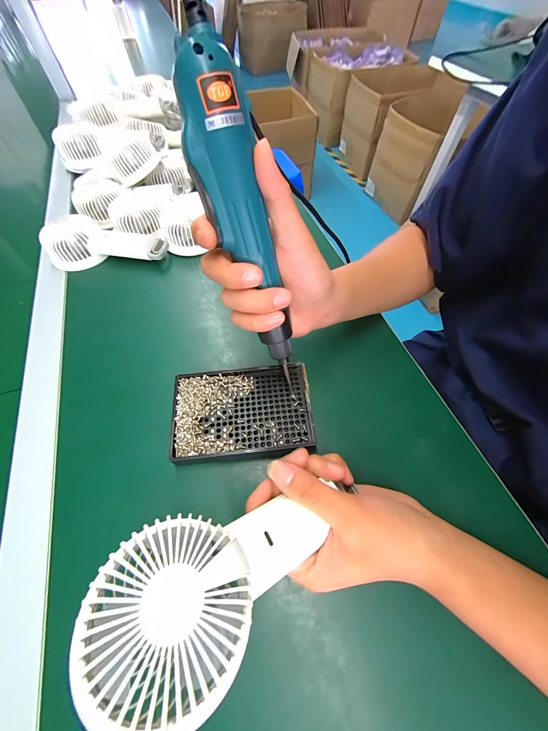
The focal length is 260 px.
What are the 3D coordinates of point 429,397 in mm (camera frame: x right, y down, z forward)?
(166, 34, 283)

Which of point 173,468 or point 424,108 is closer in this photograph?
point 173,468

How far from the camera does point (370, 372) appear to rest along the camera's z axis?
302mm

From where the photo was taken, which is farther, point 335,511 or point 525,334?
point 525,334

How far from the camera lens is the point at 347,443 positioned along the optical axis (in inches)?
10.17

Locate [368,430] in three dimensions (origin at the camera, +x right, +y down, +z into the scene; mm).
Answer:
(95, 66, 266)

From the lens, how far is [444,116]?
1550 millimetres

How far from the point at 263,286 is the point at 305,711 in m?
0.298

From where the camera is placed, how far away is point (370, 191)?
166.5 centimetres

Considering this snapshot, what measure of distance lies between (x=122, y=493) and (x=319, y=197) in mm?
1994

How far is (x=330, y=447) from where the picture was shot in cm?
25.5

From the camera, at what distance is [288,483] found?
179 millimetres

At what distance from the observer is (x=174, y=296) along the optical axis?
1.207 feet

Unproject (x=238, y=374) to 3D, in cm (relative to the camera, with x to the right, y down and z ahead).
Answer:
(-3.9, 1.0, 28.8)

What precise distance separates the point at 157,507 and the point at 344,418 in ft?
0.633

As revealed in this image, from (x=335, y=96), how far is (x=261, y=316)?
234.8cm

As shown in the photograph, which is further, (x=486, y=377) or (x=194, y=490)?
(x=486, y=377)

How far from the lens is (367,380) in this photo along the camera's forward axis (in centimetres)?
29.7

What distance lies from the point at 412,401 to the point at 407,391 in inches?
0.45

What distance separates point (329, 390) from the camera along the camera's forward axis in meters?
0.290

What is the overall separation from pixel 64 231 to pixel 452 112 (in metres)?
2.207

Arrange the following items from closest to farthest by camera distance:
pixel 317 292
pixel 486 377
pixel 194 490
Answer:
1. pixel 317 292
2. pixel 194 490
3. pixel 486 377

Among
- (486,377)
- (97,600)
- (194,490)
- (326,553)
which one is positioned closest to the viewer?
(97,600)
